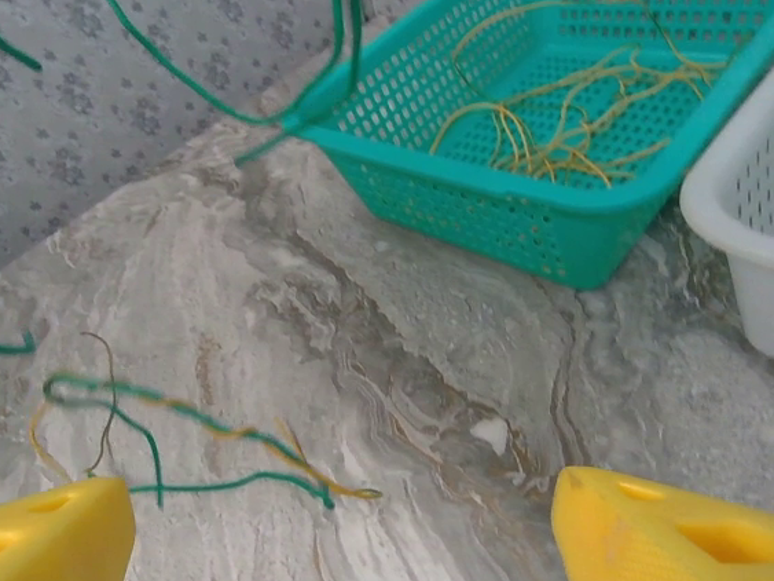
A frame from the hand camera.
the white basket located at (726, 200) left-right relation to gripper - right
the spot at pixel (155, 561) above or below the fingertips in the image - below
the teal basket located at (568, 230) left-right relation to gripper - right
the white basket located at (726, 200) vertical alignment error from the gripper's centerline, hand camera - up: 1.1 cm
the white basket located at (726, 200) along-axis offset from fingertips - 15.2 cm
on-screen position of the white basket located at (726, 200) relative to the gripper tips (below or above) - above
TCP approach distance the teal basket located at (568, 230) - 19.5 cm
